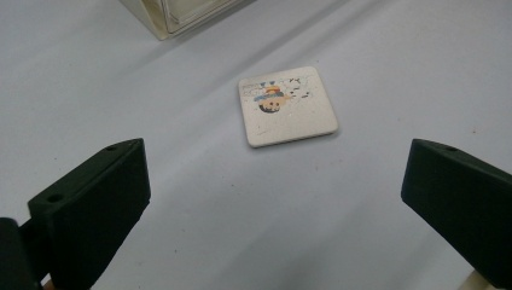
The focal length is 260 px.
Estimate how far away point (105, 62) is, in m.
0.223
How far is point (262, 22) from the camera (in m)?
0.230
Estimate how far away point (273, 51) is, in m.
0.210
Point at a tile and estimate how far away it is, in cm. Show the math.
Pixel: (288, 106)
Opposite edges: (243, 114), (327, 98)
Apparent span = √((327 - 243)² + (114 - 98)²) = 86 px
Physical span ≈ 5.8 cm
Depth = focal length · physical span / apparent span = 260 · 5.8 / 86 = 17.5 cm
